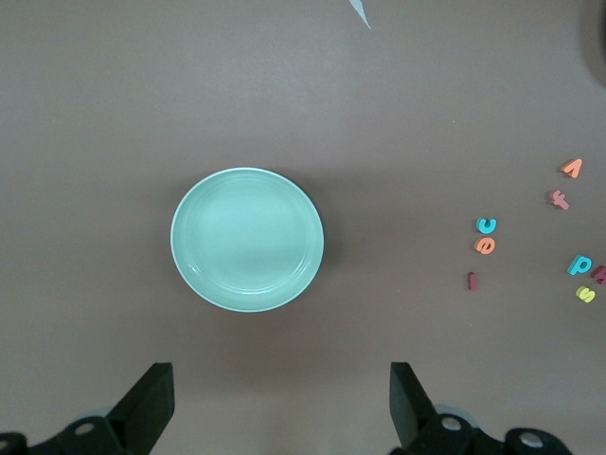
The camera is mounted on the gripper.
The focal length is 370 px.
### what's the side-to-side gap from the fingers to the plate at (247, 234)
It's 6.9 cm left.

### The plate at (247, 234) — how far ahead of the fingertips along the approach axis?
33.5 cm forward.

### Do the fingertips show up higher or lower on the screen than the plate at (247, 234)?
The fingertips are lower in the image.

